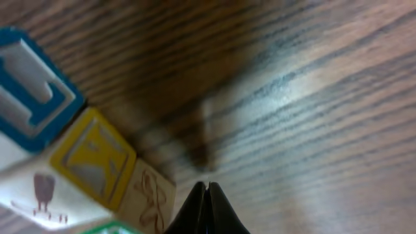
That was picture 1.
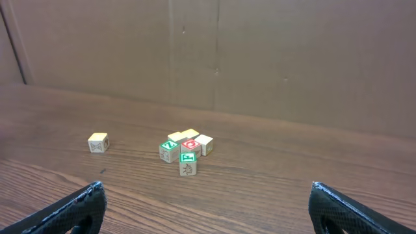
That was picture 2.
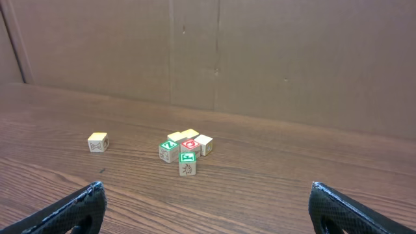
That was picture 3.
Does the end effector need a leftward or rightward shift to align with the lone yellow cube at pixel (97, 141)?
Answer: left
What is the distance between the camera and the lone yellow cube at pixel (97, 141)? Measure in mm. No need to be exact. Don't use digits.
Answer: four hundred thirty-one millimetres
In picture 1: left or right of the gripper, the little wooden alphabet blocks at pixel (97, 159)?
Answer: left
